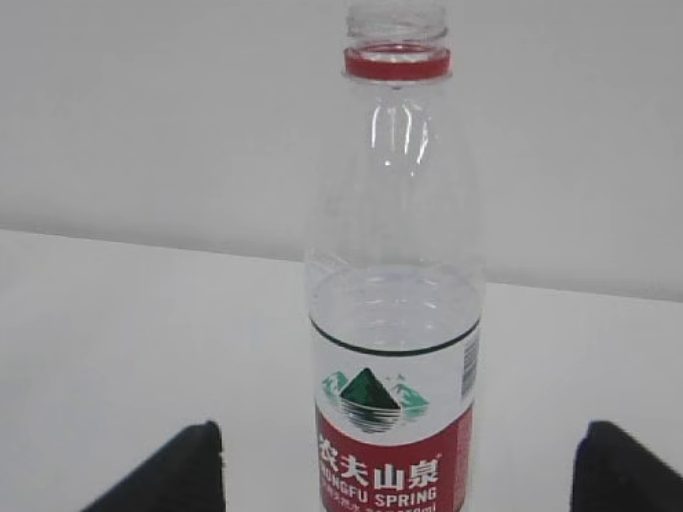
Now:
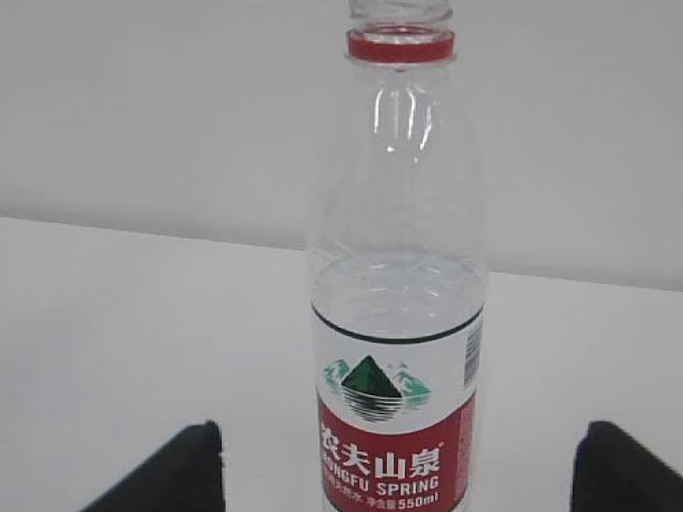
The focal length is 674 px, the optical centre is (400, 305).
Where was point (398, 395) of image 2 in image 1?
[396, 407]
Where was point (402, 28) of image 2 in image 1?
[399, 46]
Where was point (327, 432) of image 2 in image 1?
[325, 444]
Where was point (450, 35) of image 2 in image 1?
[446, 53]
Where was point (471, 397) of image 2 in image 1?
[469, 408]
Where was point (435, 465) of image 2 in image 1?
[433, 476]
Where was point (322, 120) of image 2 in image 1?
[320, 134]
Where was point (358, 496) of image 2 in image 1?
[356, 507]
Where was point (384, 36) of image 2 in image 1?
[381, 54]
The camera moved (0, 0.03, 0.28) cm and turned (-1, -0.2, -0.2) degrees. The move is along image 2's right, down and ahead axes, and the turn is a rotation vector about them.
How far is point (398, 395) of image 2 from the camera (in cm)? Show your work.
Same point in image 1: (396, 407)
Lens distortion: small
With the camera's turn undone = (396, 407) rotated by (1, 0.2, 0.2) degrees = (398, 395)
Disparity in x = 398 − 398 = 0 px, too small to triangulate
Depth ≈ 22.8 cm
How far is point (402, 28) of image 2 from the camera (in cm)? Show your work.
Same point in image 1: (399, 46)
Lens distortion: small
With the camera's turn undone = (399, 46) rotated by (1, 0.2, 0.2) degrees = (402, 32)
Disparity in y = 32 − 28 = 4 px, too small to triangulate
Depth ≈ 18.8 cm
